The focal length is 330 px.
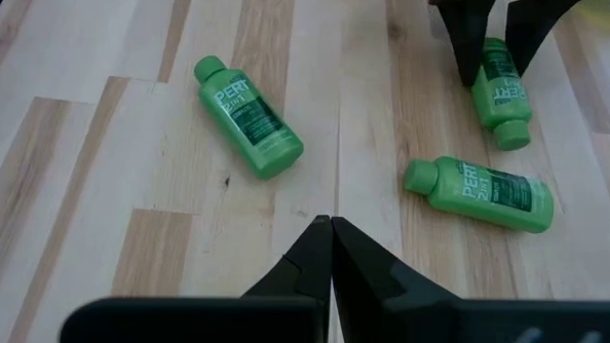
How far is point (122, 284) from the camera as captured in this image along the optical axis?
0.630ft

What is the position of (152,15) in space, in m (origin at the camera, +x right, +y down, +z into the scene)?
(-0.131, -0.133, 0.282)

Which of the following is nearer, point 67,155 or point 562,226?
point 67,155

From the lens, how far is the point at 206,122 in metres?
0.245

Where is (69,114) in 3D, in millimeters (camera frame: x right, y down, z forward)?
(-167, -40, 232)

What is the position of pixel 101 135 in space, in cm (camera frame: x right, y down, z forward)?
(-14.2, -2.5, 22.9)

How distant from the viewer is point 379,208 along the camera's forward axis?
9.32 inches

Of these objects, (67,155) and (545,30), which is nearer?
(67,155)

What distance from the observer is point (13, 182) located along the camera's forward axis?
0.678ft

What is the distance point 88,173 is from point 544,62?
1.329 ft

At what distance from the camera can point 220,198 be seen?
0.730 ft

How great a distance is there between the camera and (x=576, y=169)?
0.276 metres

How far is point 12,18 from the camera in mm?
259

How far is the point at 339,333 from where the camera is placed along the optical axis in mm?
199

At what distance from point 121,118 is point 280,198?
0.129 metres

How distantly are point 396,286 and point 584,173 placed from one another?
0.302m

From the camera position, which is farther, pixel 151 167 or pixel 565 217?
pixel 565 217

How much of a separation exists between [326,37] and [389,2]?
8.7 cm

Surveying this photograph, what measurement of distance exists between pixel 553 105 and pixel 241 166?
0.927 ft

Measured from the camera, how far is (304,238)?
8.6 centimetres

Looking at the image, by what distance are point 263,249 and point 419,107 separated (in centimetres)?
17.4

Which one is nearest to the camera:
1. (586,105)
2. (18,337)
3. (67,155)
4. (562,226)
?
(18,337)

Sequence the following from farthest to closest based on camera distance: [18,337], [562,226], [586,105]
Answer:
[586,105] → [562,226] → [18,337]
